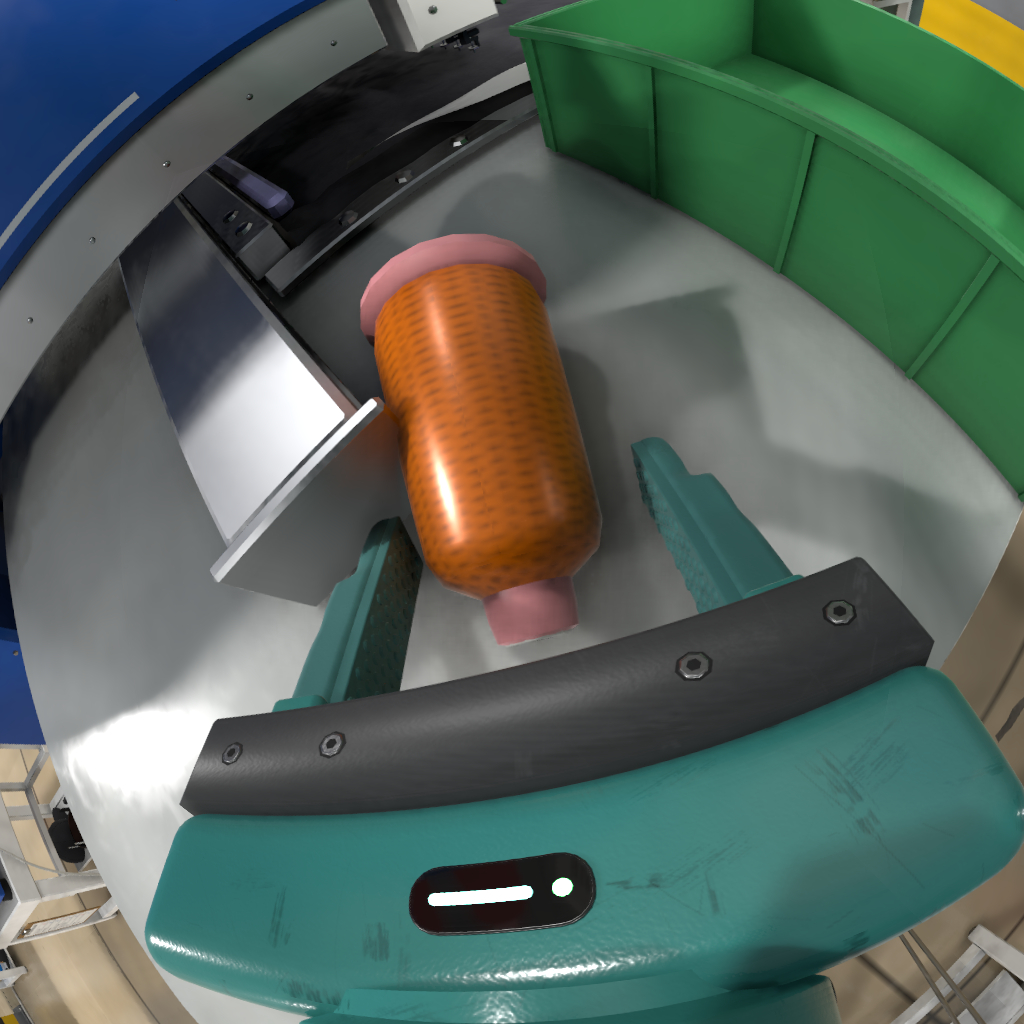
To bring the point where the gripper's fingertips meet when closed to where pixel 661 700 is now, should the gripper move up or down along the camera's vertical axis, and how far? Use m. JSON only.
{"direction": "down", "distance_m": 0.024}

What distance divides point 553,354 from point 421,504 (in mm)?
57

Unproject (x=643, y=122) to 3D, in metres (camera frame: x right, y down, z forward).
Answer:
(0.056, -0.167, 0.163)

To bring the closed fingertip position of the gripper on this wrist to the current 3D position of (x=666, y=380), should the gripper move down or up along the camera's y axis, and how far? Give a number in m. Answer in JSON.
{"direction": "up", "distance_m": 0.046}

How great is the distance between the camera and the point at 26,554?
0.243m

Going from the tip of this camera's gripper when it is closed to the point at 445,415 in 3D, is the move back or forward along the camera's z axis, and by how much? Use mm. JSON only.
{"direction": "back", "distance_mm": 29}

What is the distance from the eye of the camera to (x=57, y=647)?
0.684ft

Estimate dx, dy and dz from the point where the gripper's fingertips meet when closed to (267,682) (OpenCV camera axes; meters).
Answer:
(-0.098, 0.068, 0.019)

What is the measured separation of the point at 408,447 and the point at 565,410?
0.044 m

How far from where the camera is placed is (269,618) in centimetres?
17.9

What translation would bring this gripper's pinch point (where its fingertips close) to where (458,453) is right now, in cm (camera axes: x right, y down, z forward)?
(-1.6, -1.3, -3.2)

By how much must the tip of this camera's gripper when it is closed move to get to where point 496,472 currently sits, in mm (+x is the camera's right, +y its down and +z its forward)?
(-7, -8, -34)

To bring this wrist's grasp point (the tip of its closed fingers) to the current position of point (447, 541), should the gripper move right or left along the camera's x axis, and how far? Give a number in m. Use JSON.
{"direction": "left", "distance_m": 0.019}

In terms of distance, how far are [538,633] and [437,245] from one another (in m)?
0.112

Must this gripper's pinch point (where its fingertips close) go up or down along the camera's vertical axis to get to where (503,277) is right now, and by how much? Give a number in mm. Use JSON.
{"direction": "up", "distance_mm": 67}

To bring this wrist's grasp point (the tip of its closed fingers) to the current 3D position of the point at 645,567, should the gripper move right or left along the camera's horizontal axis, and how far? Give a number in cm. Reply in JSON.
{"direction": "right", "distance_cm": 4.0}

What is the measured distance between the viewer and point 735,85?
112 millimetres

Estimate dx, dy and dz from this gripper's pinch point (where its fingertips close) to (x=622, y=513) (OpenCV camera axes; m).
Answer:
(0.034, 0.002, 0.009)

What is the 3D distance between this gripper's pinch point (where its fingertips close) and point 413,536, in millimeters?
45

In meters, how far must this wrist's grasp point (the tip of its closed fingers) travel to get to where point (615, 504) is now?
0.033
